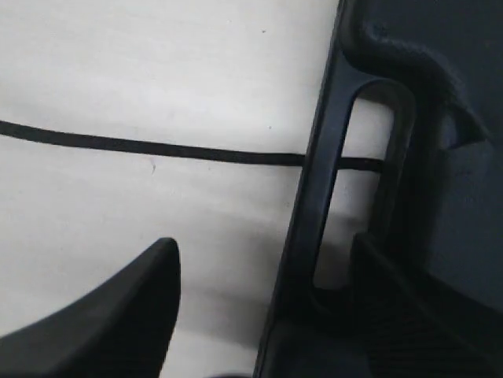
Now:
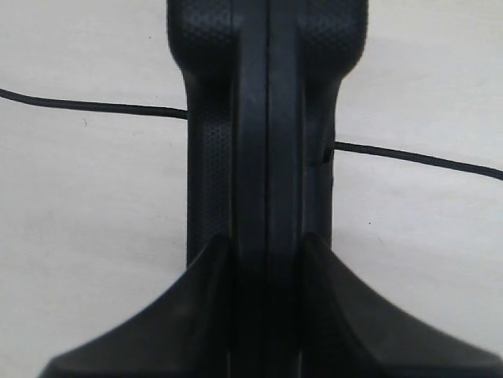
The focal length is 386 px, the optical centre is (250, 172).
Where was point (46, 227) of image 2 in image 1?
hidden
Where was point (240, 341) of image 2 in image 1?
moved
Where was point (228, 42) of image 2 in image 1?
moved
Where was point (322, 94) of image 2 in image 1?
moved
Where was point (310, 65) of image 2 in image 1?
moved
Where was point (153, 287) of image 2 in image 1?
out of view
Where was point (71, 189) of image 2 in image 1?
hidden
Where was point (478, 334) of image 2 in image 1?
out of view
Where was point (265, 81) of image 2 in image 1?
moved
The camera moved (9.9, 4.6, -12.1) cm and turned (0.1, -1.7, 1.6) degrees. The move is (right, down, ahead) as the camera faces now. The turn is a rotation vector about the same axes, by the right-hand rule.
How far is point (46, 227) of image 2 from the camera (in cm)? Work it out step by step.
Same point in image 1: hidden, so can't triangulate
Estimated depth: about 32.8 cm
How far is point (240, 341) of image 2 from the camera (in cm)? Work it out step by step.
Same point in image 1: it moved, so can't triangulate
Estimated depth: about 10.9 cm
